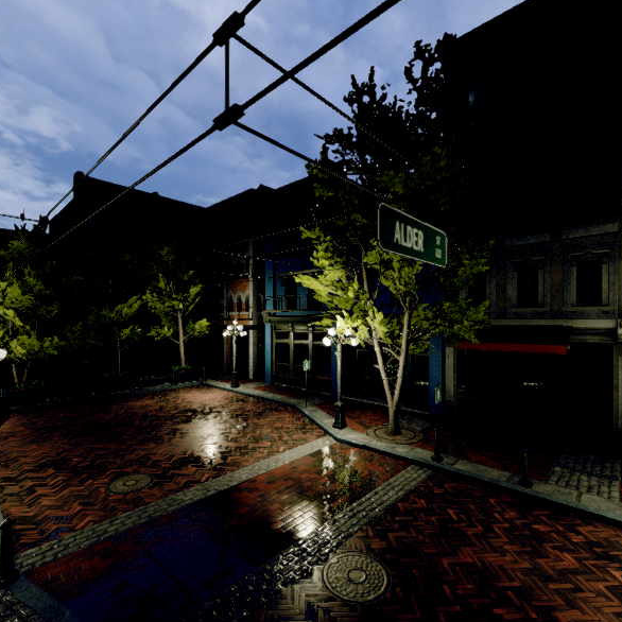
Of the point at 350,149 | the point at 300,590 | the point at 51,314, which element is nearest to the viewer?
the point at 300,590

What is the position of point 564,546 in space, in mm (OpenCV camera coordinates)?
(4309, 4000, 5608)

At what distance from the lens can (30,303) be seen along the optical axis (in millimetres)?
14611

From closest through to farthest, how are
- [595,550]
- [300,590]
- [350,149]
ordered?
[300,590]
[595,550]
[350,149]

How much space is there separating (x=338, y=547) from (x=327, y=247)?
7.29 metres

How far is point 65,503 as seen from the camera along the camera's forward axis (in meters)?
7.07

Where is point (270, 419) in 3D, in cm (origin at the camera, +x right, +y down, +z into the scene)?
(-157, 421, 1303)

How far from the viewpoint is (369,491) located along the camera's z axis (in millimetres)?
7448

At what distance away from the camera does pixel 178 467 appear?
8791 mm

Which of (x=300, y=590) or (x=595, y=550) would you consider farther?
(x=595, y=550)

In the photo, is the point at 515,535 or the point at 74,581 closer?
the point at 74,581

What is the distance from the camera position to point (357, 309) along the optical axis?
10215mm

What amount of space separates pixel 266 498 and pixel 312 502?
1.00 metres

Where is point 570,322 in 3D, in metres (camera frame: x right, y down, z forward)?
(7.95, 0.35, 10.29)

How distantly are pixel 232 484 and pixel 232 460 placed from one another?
145 centimetres

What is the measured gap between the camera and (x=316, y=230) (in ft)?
38.2

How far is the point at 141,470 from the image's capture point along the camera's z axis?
8615 millimetres

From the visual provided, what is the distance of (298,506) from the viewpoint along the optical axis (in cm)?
686

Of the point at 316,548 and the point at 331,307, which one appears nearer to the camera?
the point at 316,548

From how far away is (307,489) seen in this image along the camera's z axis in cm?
756

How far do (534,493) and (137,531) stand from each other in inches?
314

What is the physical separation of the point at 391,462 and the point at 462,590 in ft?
14.3

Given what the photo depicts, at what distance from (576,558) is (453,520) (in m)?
1.87
